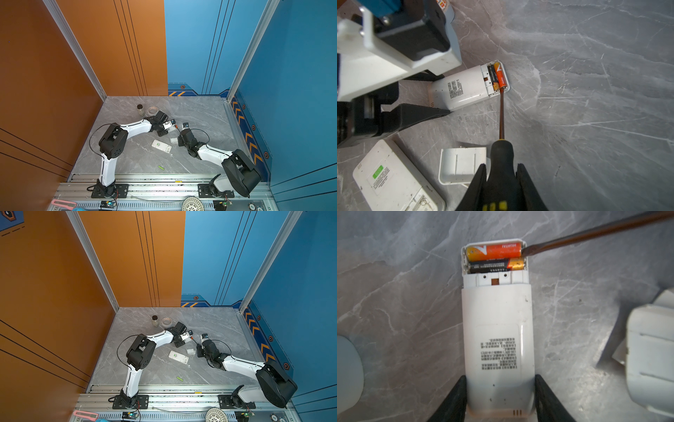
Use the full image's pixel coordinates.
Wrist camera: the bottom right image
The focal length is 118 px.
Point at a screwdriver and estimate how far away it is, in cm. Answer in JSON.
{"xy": [592, 231], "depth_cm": 8.8}
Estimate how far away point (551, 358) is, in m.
0.10
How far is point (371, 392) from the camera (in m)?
0.14
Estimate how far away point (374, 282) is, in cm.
14.0
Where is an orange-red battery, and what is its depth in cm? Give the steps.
Pixel: (493, 252)
Edge pixels: (467, 254), (521, 249)
Apparent size = √((521 - 467)² + (254 - 249)²) = 54 px
Physical size ≈ 4.2 cm
Distance = focal length × physical size / apparent size = 118 × 4.2 / 54 = 9.2 cm
